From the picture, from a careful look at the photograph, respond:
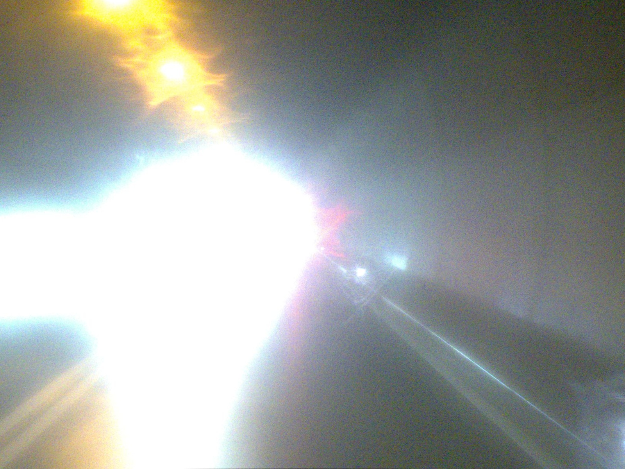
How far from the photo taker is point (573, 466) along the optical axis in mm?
8306

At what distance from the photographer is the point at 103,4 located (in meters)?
20.5

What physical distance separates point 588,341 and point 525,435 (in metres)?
5.14

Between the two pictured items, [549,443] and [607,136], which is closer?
[549,443]

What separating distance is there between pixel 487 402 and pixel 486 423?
0.88 metres

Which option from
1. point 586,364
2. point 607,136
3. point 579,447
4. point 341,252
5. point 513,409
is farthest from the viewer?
point 341,252

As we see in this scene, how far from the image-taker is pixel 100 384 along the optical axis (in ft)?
40.2

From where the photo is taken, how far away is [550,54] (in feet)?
50.7

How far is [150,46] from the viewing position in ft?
85.0

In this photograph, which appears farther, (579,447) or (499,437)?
(499,437)

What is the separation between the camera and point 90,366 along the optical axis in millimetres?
13098

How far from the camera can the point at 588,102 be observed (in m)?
14.8

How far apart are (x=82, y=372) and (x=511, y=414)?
452 cm

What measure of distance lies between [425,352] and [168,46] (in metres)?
12.4

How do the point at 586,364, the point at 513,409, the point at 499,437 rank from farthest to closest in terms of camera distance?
the point at 586,364 > the point at 513,409 > the point at 499,437

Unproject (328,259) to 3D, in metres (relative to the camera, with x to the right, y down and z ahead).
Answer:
(0.43, 0.66, 35.65)

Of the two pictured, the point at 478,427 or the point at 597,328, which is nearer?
the point at 478,427

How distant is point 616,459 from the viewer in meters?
7.75

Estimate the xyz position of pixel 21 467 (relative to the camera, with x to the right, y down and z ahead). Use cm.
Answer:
(-178, 141, 818)

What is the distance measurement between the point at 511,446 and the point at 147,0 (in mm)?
13002

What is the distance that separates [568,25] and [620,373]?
197 inches

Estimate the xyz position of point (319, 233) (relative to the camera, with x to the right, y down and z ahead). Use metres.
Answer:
(0.18, -0.02, 35.62)

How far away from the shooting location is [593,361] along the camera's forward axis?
1290 centimetres
